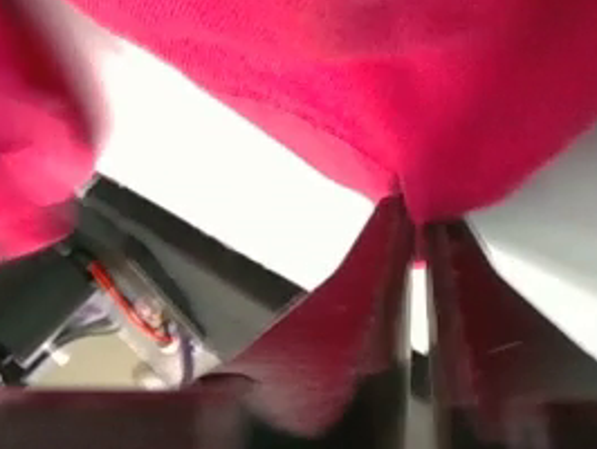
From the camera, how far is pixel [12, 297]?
17.3 inches.
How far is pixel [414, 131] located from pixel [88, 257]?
14.0 inches.
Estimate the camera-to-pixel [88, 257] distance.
18.1 inches.
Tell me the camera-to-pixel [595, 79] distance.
4.1 inches.
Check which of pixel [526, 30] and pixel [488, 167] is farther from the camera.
Pixel [488, 167].
